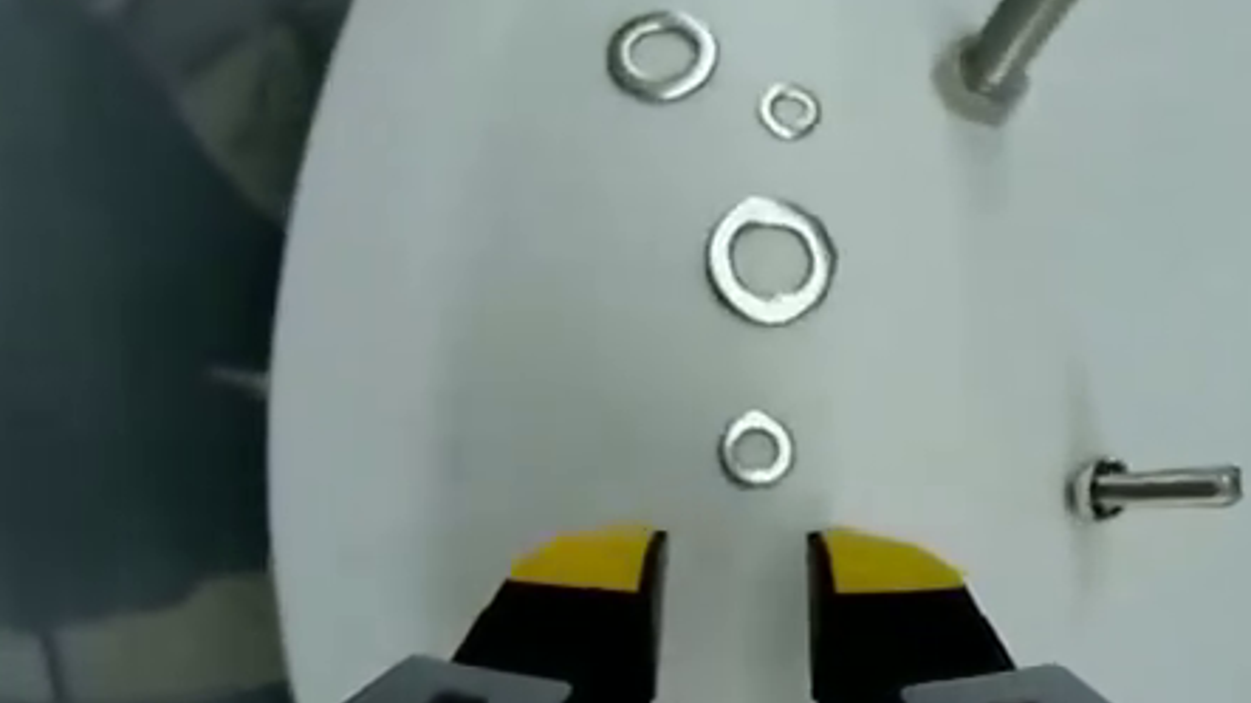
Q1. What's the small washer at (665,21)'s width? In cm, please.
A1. ~3.4cm

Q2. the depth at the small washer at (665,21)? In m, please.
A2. ~0.186m

